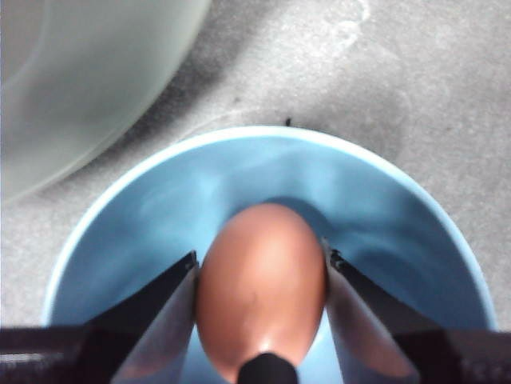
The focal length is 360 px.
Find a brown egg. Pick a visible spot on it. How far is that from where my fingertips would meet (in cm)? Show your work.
Where the fingertips would meet: at (261, 260), depth ~ 13.4 cm
Brown egg: at (259, 304), depth ~ 10.0 cm
Ahead = object depth - fingertip depth = 10.0 - 13.4 = -3.4 cm
Right of the fingertips ~ 0.0 cm
Down from the fingertips ~ 0.6 cm
Distance = sqrt(ahead**2 + right**2 + down**2) = sqrt((-3.4)**2 + 0.0**2 + 0.6**2) = 3.5 cm
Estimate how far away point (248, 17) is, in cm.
15.6
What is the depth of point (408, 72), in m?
0.15
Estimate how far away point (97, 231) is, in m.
0.10
